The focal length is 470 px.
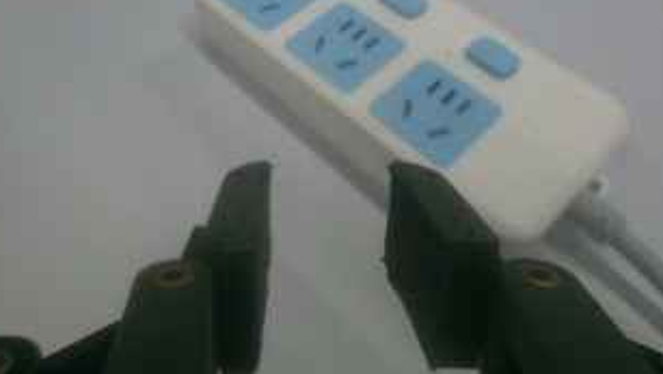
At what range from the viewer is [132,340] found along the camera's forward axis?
0.06 metres

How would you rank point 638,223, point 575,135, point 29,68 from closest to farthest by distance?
1. point 575,135
2. point 638,223
3. point 29,68

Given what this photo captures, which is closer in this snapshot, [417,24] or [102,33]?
[417,24]

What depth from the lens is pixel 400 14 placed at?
0.18 metres

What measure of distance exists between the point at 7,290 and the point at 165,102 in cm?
9.4

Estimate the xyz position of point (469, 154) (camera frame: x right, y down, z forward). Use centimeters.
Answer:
(4.5, -1.1, 15.8)

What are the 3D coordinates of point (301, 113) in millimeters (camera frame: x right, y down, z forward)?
(-12, -30, 188)

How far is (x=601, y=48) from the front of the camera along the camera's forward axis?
0.22 m

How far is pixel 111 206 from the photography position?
0.17 metres

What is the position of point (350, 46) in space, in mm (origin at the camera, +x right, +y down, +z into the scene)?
(7, -53, 177)

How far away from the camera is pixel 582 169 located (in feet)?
0.51

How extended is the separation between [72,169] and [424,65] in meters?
0.14

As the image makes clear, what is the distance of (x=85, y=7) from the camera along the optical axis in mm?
221

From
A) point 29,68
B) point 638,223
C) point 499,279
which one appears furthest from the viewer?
point 29,68

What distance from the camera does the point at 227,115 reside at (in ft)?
0.64

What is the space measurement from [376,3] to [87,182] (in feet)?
0.45

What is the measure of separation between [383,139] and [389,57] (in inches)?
1.41

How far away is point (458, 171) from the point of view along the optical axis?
15.5 centimetres

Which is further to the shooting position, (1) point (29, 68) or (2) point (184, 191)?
(1) point (29, 68)

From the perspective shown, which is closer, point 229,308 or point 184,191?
point 229,308

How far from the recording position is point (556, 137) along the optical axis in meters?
0.16

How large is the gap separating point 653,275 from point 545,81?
0.239 feet
